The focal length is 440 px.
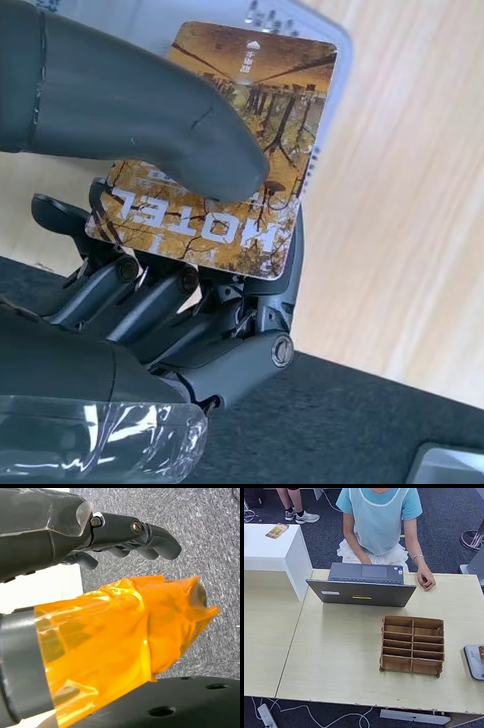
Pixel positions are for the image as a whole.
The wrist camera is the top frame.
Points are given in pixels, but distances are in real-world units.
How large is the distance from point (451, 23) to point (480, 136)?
62 millimetres

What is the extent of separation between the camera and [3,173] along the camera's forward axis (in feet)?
0.603

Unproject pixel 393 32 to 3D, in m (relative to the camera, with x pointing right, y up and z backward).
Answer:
(0.076, 0.105, -0.217)

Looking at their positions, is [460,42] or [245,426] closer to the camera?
[460,42]

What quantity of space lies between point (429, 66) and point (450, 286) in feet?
0.408

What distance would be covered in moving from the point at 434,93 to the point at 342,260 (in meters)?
0.102

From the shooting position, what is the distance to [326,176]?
0.725 feet

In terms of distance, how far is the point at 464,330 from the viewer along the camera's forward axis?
0.263 m

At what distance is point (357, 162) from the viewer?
8.83 inches

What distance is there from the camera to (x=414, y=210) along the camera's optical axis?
23.8 cm

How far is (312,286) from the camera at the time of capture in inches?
9.07

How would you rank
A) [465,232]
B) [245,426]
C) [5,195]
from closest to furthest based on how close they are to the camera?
1. [5,195]
2. [465,232]
3. [245,426]

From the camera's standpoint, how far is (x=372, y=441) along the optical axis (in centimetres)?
120.3

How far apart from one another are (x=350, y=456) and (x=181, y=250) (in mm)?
1266

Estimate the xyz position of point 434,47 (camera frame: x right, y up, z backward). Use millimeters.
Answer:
(101, 101, -225)

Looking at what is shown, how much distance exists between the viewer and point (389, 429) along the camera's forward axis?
1215 millimetres

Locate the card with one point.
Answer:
(290, 133)

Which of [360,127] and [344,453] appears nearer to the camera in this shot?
[360,127]
